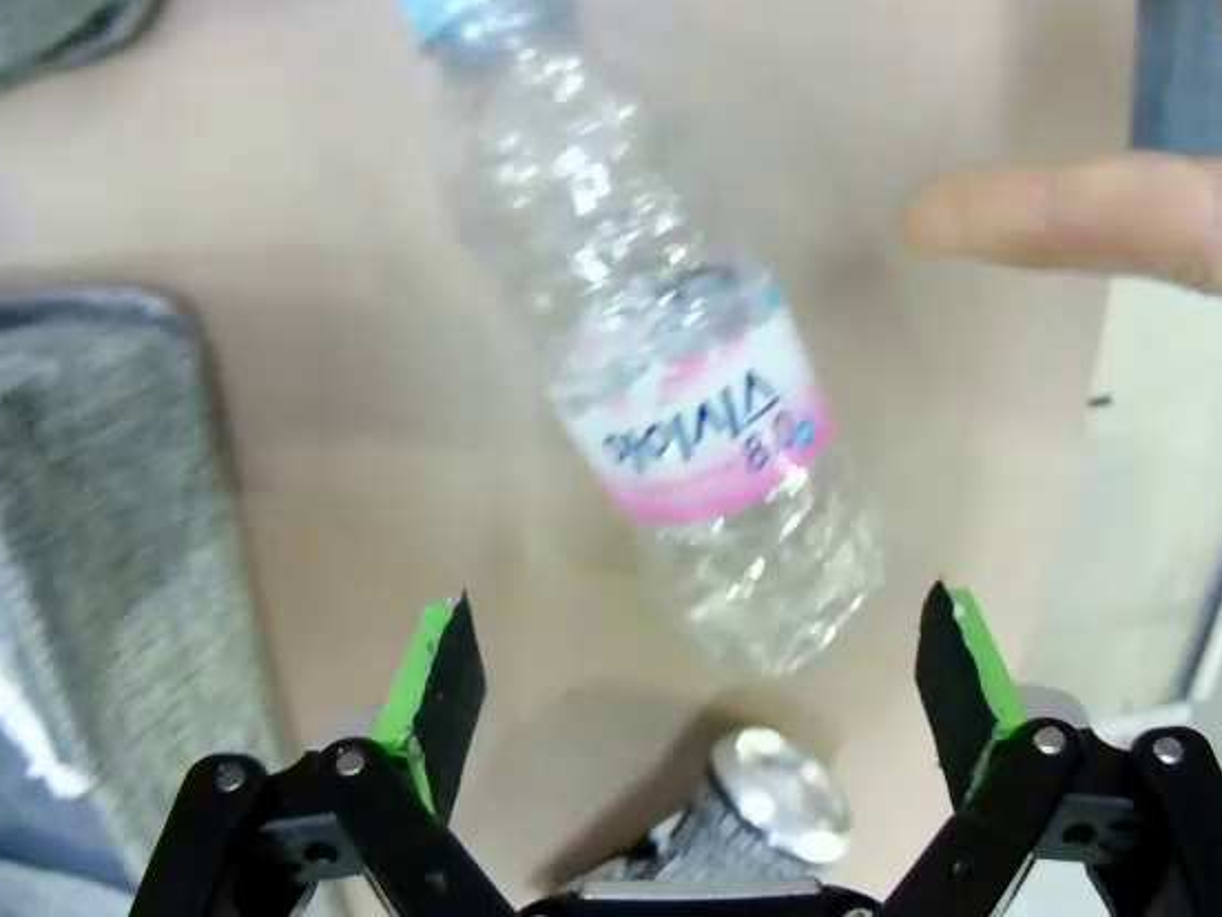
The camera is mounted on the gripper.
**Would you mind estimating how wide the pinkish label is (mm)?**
30 mm

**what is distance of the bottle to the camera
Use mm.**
140 mm

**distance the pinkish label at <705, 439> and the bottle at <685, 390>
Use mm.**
9 mm

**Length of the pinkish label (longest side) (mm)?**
44 mm

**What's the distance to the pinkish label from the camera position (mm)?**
142 mm

